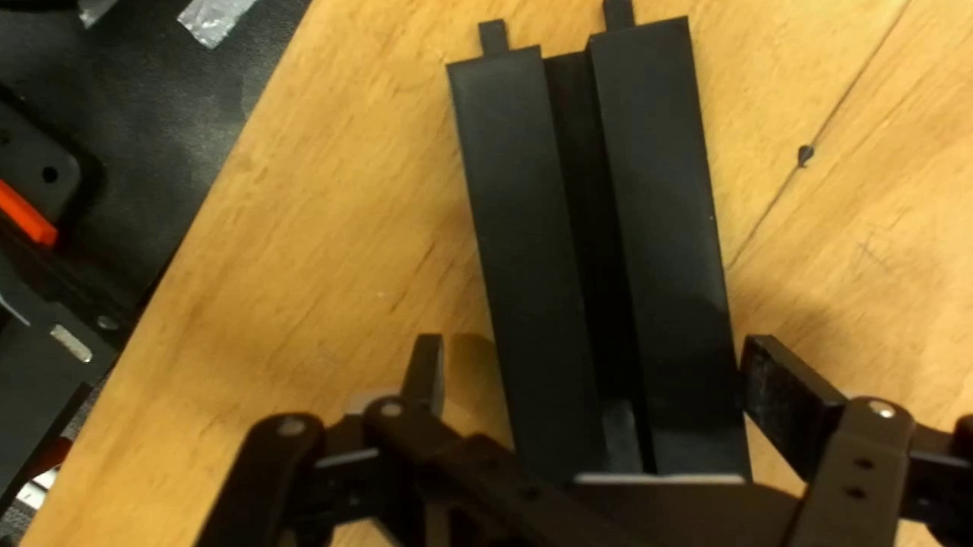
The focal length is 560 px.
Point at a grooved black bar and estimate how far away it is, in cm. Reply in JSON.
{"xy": [511, 162], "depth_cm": 15.1}
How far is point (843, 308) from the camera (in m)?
0.16
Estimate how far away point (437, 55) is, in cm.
16.1
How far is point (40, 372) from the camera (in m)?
0.26
